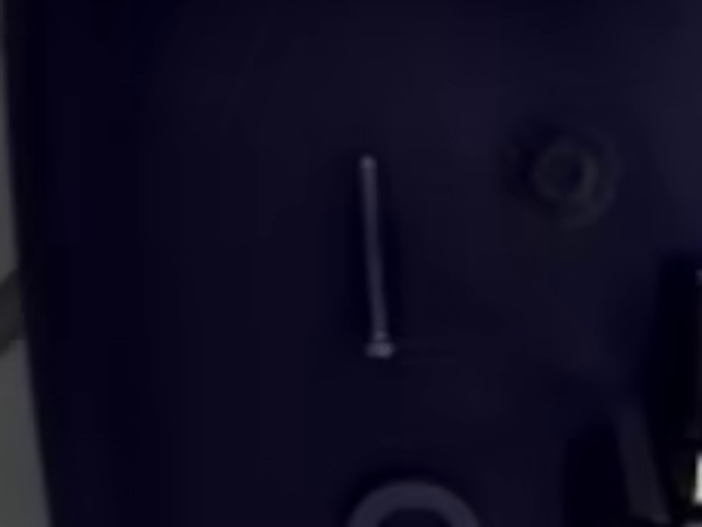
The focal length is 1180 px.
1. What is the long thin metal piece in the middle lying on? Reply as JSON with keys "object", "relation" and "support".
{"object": "long thin metal piece", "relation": "on", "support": "dark surface"}
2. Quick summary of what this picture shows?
A dim, blurry view of a dark surface with a thin pin-like metal piece in the middle, a faint ring shape at upper right and part of a grey ring at the bottom edge.
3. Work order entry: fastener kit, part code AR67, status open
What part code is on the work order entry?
The part code is AR67.
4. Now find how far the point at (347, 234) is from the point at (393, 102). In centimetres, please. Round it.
2
